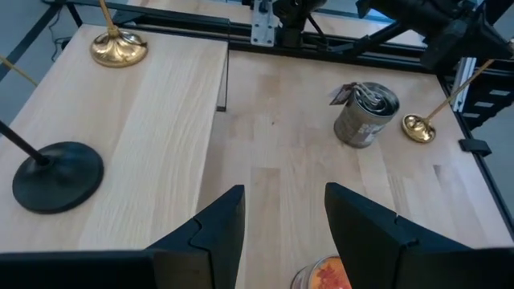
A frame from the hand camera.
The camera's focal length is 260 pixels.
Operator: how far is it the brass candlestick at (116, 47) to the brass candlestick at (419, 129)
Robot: 0.527 m.
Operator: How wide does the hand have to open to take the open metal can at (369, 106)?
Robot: 0.069 m.
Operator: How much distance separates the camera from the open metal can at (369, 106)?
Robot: 0.408 m.
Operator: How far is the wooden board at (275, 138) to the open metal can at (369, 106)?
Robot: 0.163 m.
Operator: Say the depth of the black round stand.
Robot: 0.224 m.
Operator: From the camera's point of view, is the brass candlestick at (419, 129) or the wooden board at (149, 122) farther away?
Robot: The brass candlestick.
